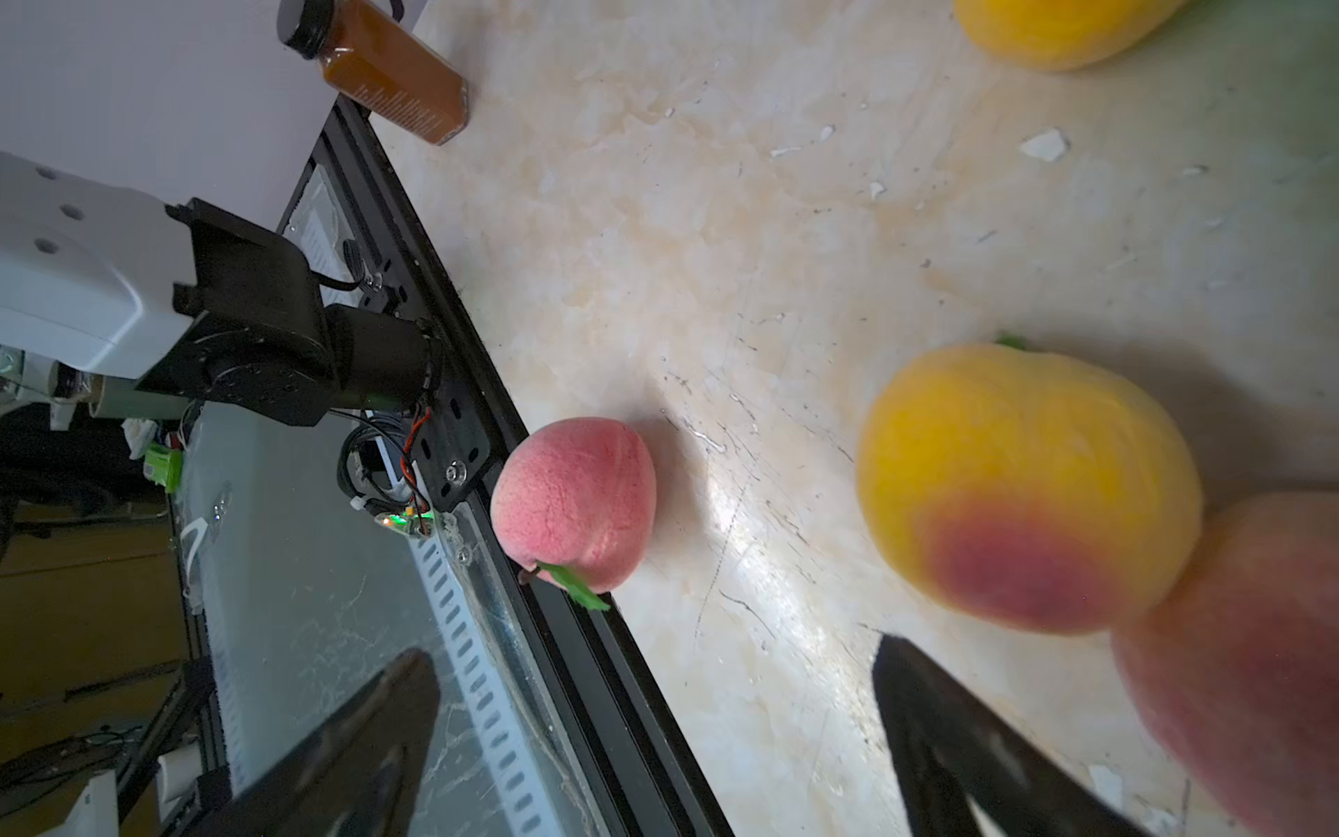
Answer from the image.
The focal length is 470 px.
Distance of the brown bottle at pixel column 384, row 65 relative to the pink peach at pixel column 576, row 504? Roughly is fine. 12 inches.
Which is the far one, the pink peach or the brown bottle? The brown bottle.
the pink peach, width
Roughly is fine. 3 inches.
